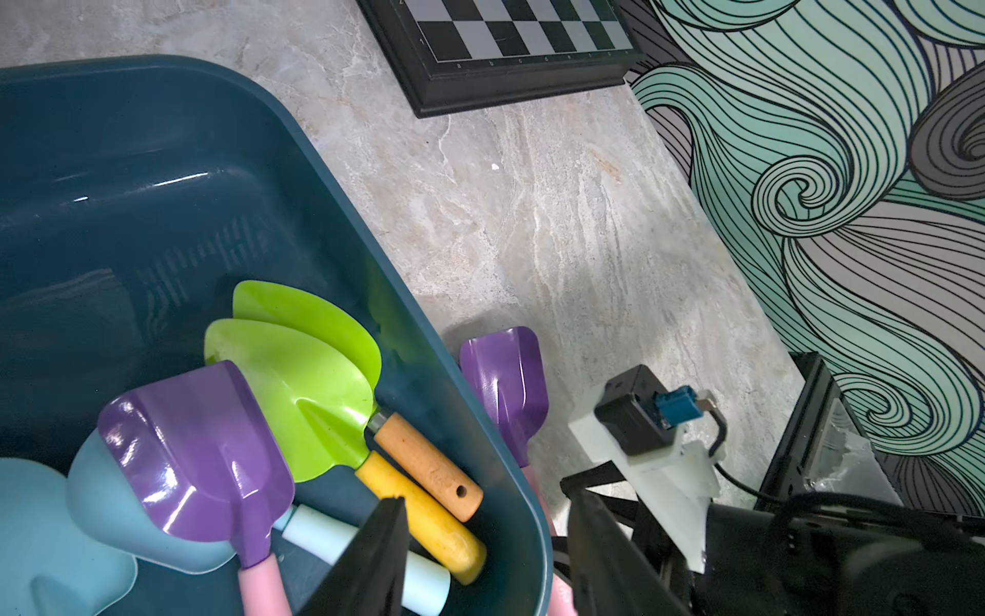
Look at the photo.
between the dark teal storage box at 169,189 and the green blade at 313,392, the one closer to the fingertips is the green blade.
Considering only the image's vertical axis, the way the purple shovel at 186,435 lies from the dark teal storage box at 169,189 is down.
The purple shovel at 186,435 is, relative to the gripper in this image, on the left.
